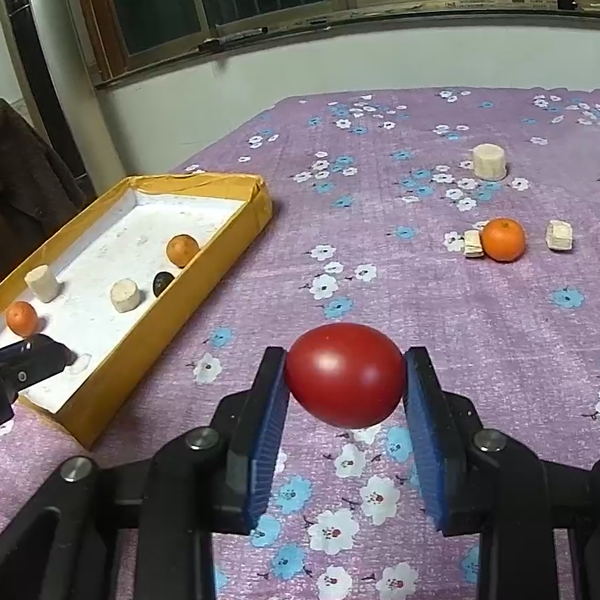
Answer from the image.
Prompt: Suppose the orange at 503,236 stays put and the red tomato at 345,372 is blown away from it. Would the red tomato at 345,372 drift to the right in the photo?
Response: no

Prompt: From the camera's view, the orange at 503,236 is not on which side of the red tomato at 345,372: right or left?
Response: left

